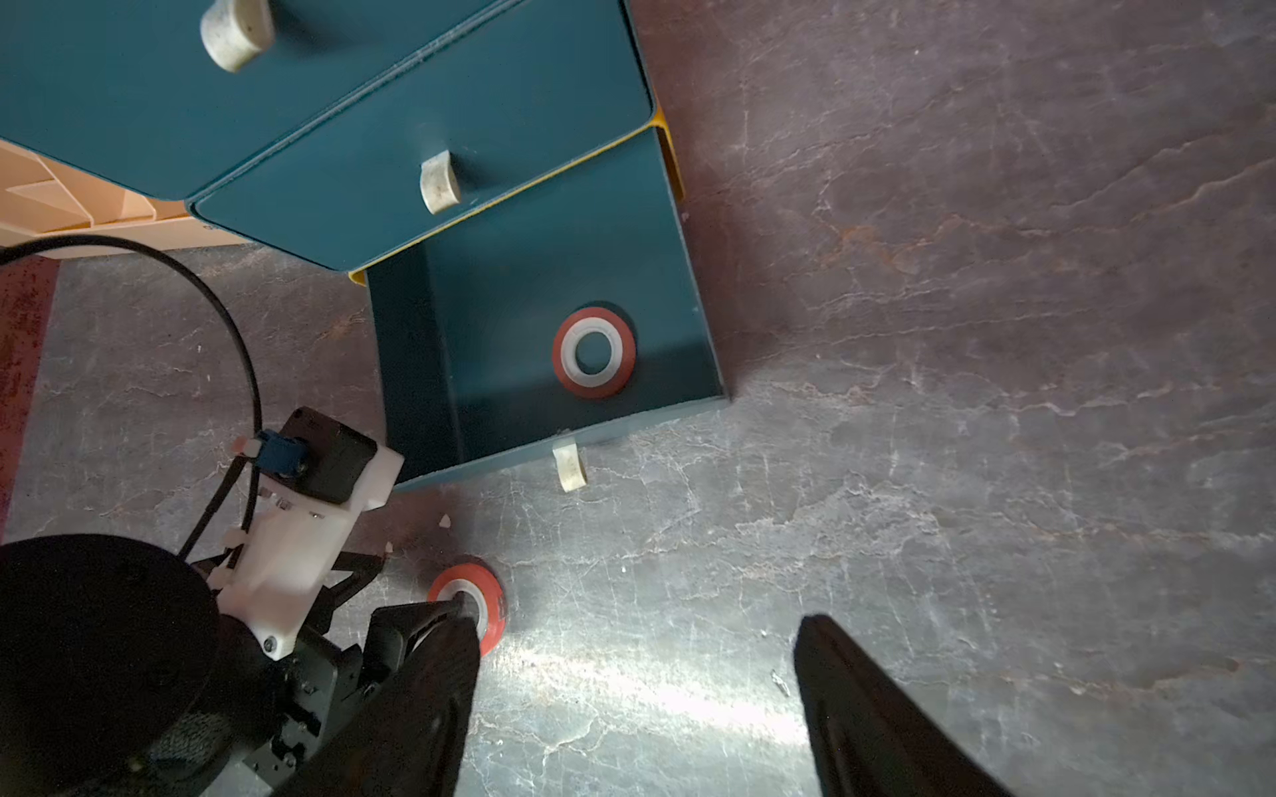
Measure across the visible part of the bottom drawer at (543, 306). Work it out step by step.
True span ≈ 18.9 cm
Opposite edges: (378, 350), (690, 268)
Span in the image = √((690 - 378)² + (350 - 268)²) = 323 px
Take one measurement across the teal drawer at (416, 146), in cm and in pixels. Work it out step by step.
True span ≈ 18.5 cm
Opposite edges: (243, 234), (632, 39)
Span in the image = √((632 - 243)² + (234 - 39)²) = 435 px
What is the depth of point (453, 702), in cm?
8.6
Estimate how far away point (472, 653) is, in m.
0.094
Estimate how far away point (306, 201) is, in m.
0.192
